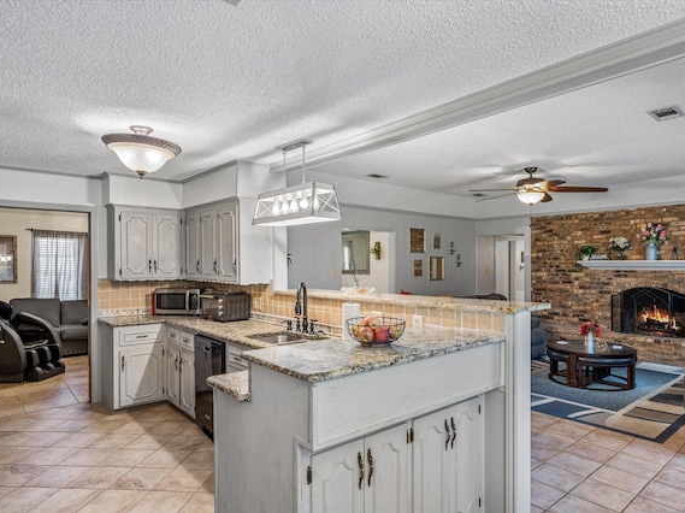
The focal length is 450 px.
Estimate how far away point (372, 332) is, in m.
2.297
